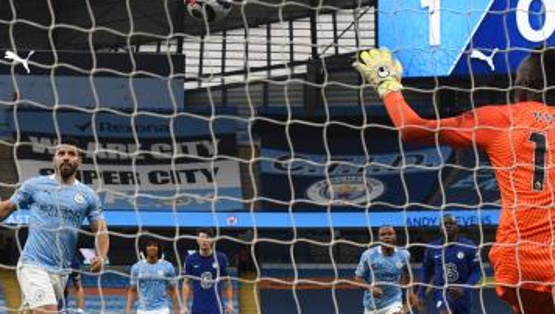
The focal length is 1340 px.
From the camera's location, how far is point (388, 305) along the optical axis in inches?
651

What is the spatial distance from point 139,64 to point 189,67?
13.4 ft

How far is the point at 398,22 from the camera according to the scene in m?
26.3

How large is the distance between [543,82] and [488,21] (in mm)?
17991

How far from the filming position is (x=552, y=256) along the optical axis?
24.0 feet

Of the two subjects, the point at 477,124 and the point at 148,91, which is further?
the point at 148,91

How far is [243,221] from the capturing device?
30.2 metres

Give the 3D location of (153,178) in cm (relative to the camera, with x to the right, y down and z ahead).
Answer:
(-315, 55, 3390)

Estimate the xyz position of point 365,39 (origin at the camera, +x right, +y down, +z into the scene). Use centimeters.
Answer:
(226, -300, 3431)

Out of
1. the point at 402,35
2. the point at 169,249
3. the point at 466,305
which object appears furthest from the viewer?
the point at 169,249

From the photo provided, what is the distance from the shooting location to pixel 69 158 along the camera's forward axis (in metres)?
10.5

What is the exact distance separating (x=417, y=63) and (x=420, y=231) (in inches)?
236

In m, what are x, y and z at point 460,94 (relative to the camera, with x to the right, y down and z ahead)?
(4.10, -1.40, 29.99)

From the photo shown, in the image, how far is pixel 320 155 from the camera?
34366 millimetres

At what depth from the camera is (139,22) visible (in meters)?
34.9

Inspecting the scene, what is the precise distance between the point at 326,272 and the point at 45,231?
2133cm

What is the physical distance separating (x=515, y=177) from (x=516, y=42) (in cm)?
1805

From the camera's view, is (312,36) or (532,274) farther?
(312,36)

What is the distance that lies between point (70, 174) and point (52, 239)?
2.31 ft

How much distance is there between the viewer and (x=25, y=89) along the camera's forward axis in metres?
32.4

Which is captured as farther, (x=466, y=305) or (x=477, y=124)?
(x=466, y=305)

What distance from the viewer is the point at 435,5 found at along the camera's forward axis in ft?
79.1

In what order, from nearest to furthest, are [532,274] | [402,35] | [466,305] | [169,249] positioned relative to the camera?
[532,274] → [466,305] → [402,35] → [169,249]
